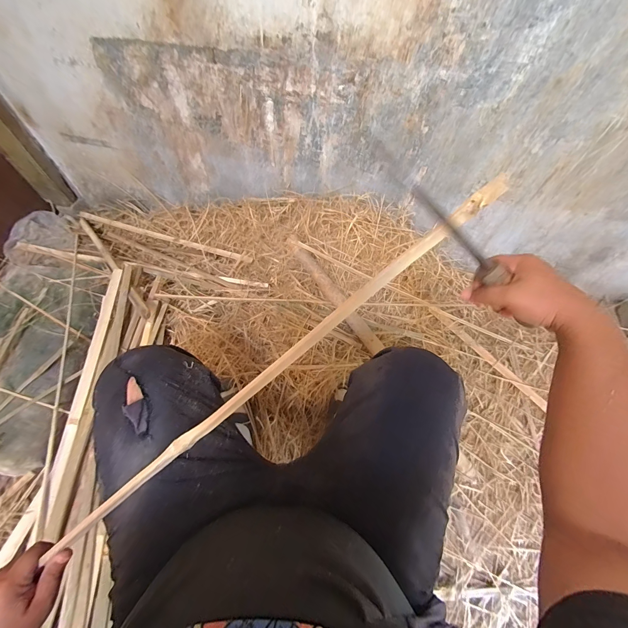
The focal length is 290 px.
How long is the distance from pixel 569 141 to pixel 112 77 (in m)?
1.09

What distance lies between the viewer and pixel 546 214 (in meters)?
0.81

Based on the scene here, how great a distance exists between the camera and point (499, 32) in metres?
0.53

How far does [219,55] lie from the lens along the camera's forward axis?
65.0 cm

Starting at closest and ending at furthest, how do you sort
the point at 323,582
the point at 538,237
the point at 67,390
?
the point at 323,582 → the point at 67,390 → the point at 538,237

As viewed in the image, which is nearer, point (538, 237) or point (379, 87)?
point (379, 87)

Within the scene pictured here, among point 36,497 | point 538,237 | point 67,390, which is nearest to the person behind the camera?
point 36,497

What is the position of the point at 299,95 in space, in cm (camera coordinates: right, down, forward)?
(-3.5, -51.7, 69.2)

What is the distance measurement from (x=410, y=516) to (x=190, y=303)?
2.496 ft

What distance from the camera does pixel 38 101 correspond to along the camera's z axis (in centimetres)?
82.2

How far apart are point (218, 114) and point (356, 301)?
2.328 feet

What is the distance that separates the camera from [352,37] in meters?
0.58

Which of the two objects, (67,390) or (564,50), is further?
(67,390)

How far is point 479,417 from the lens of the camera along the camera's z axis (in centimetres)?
80.8

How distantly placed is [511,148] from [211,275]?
33.62 inches

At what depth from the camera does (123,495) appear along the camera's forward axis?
1.229ft

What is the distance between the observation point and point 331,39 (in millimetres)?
590

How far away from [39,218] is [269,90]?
3.090 feet

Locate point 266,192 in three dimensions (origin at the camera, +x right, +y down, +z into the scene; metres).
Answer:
(-0.150, -0.386, 0.928)

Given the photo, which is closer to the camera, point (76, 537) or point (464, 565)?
point (76, 537)

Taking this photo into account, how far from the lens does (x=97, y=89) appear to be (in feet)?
2.53

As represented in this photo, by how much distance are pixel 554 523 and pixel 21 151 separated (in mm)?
1493

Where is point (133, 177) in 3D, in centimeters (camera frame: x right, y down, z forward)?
(-62.3, -47.3, 101.2)
